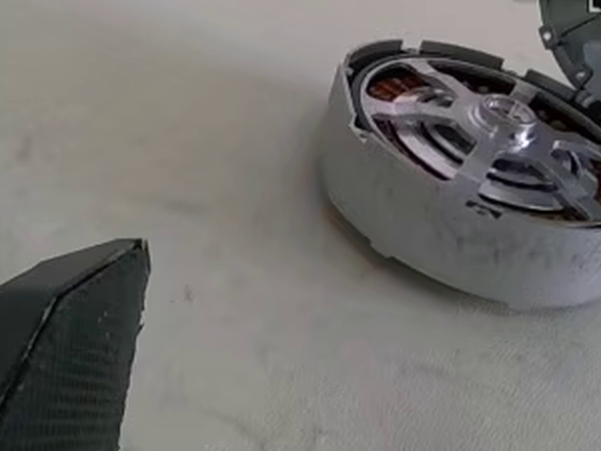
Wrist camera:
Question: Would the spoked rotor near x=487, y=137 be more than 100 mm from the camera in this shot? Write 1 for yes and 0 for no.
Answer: 1

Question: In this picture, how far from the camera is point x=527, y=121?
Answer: Its depth is about 201 mm.

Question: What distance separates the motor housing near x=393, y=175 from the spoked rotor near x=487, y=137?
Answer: Approximately 29 mm.

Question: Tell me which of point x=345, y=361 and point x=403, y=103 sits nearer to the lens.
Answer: Point x=345, y=361 is closer to the camera.

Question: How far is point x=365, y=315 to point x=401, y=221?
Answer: Somewhere around 23 mm.

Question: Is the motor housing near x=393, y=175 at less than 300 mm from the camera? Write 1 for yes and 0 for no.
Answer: 1

